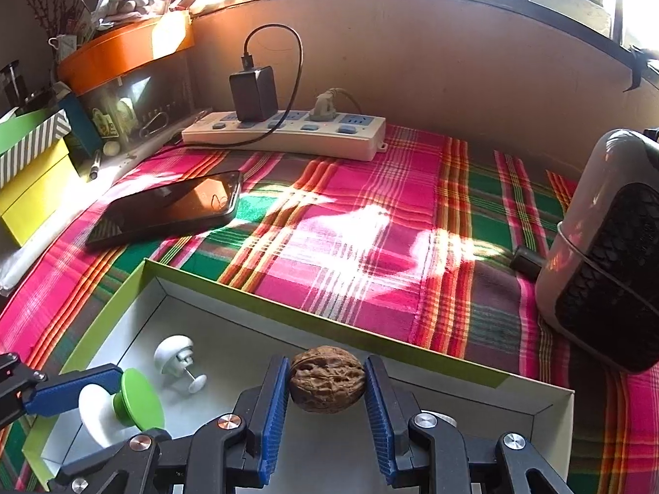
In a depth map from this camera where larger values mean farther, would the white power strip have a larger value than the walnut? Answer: yes
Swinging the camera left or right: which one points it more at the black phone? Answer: left
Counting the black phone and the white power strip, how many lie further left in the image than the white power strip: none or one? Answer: one
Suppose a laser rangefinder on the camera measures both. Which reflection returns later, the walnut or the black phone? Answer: the black phone
